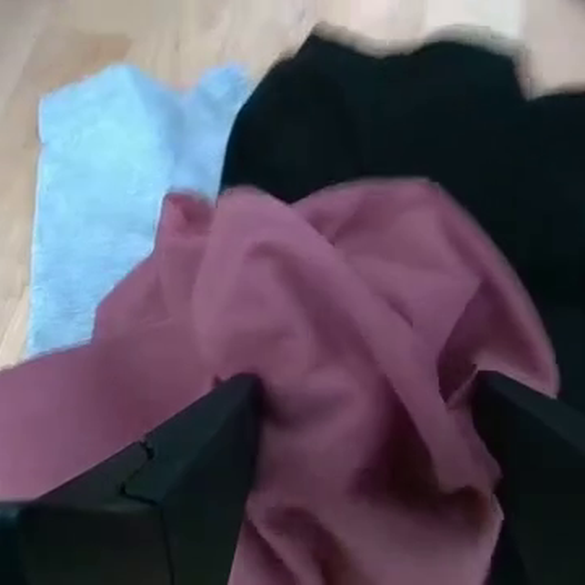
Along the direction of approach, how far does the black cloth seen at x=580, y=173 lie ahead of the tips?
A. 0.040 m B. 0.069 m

B

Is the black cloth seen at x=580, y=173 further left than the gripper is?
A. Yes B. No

B

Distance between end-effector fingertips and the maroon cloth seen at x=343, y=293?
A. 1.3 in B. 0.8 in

B

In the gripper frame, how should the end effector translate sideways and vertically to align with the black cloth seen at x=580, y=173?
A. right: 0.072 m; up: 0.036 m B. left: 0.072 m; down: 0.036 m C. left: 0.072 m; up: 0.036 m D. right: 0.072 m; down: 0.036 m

A

